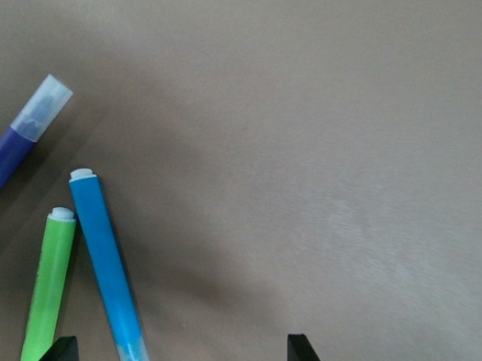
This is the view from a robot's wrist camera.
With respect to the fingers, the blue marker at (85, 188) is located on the left.
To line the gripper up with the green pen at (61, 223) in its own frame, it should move 0.064m left and 0.052m up.
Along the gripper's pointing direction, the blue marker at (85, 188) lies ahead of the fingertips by 0.026m.
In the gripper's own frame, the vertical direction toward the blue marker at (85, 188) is up.
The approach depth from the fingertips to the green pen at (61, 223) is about 0.025m.
